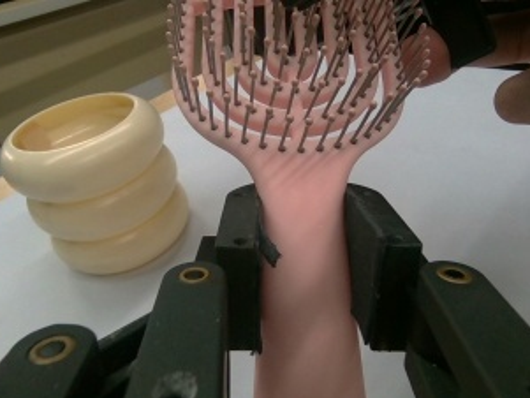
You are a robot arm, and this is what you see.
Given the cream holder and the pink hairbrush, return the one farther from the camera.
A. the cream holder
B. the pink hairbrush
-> A
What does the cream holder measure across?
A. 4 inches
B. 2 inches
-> A
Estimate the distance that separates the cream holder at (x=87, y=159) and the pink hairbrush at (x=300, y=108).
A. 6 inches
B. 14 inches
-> A
